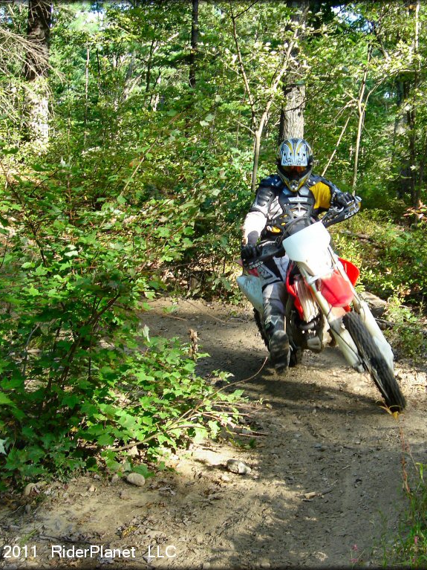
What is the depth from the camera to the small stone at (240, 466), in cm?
416.4
